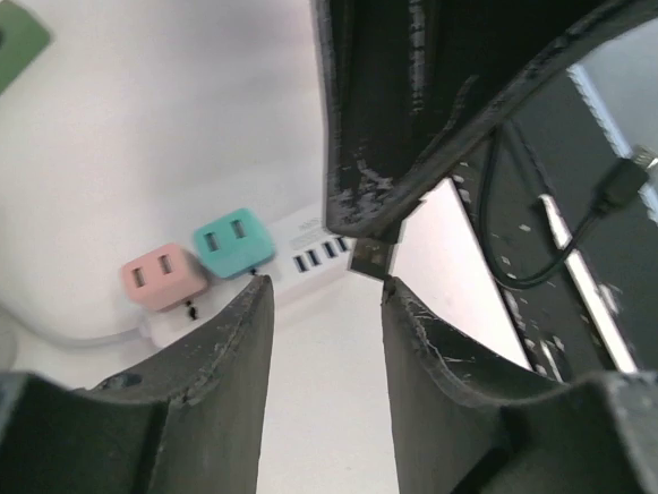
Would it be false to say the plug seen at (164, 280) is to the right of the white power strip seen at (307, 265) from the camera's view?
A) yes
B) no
A) yes

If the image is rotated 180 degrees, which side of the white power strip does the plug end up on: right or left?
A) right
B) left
A) right

